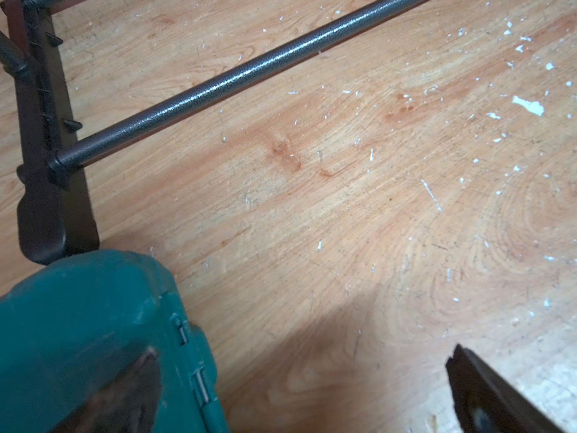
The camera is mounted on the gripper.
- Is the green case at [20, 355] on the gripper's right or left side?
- left
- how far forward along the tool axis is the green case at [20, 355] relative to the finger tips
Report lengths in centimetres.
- 0.8 cm
